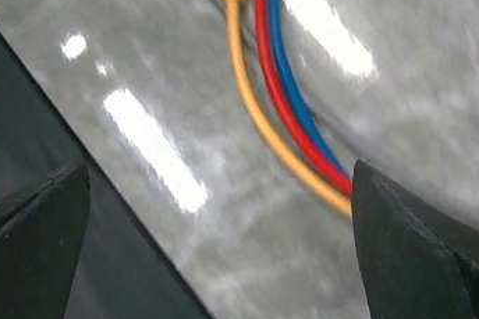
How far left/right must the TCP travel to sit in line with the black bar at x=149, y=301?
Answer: left 3.7 centimeters
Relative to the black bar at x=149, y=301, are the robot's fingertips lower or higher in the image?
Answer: higher
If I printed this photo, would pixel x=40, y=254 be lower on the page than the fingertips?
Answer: yes
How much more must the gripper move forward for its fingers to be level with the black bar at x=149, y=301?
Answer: 1.8 centimeters
